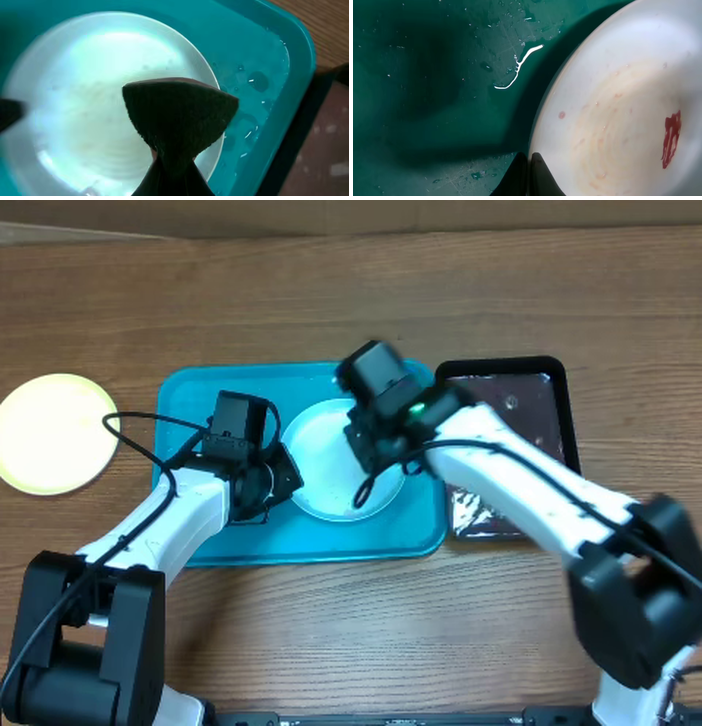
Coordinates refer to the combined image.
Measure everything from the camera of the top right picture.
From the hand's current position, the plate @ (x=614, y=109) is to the right.
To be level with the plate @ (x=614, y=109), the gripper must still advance 3.1 centimeters.
